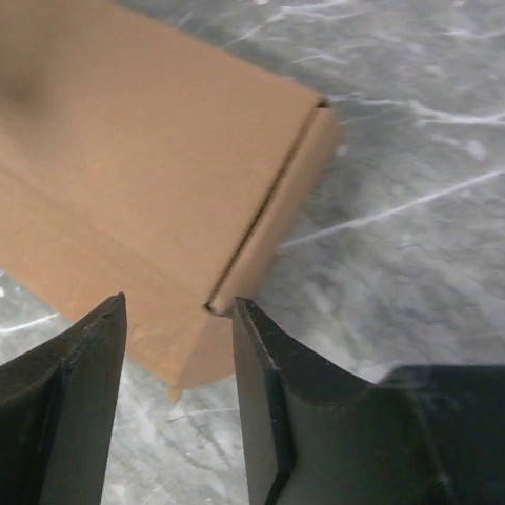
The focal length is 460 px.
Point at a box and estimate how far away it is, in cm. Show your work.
Location: (125, 155)
Edges: (51, 304), (177, 30)
Apparent span = sqrt((177 - 51)**2 + (304 - 30)**2) = 302 px
Actual span ~ 13.6 cm
Depth = focal length * actual span / apparent span = 460 * 13.6 / 302 = 20.7 cm
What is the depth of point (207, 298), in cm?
18.5
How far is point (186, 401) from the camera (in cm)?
24.9
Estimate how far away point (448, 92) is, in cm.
19.4
